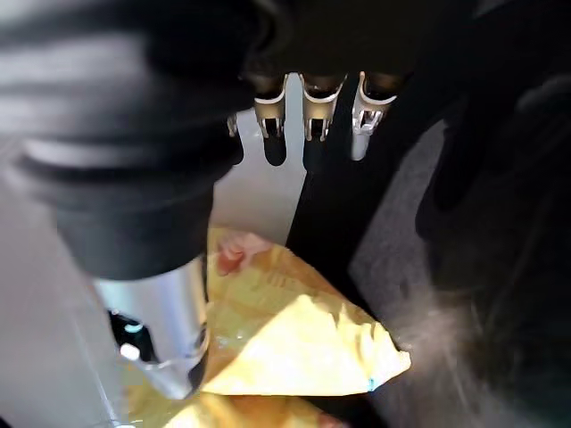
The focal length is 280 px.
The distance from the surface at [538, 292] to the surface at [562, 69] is 11 centimetres.
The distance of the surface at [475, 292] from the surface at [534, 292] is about 3 centimetres.
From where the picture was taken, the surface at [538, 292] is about 14 centimetres away.
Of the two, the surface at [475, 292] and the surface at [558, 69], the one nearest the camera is the surface at [558, 69].
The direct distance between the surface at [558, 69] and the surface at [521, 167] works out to 5 centimetres.
